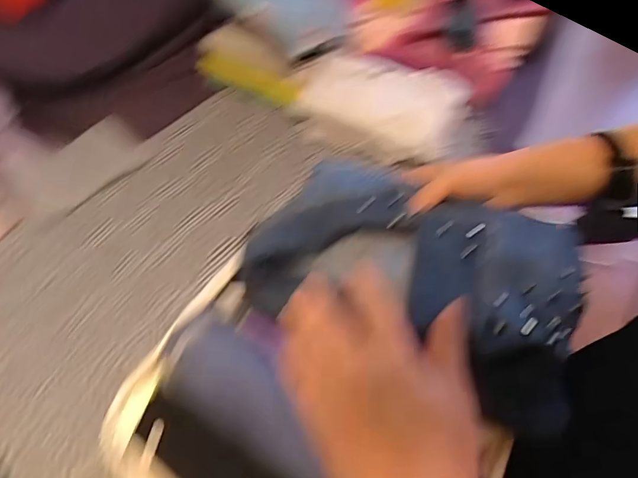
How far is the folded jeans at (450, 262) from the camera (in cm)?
39.3
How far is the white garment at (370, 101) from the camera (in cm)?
92.0
